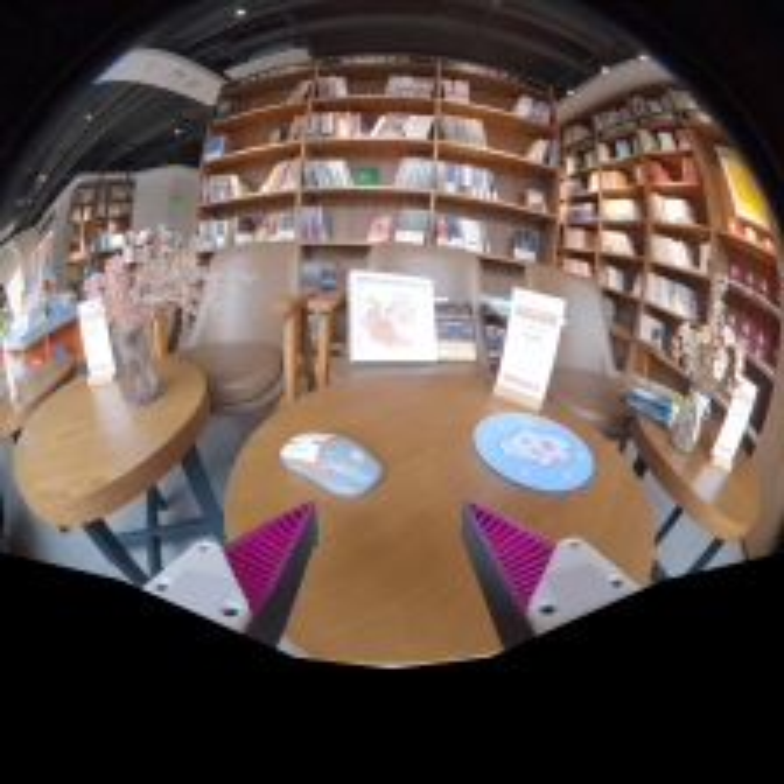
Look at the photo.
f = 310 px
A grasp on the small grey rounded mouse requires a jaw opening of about 6.3 centimeters.
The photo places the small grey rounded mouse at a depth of 33.5 centimeters.
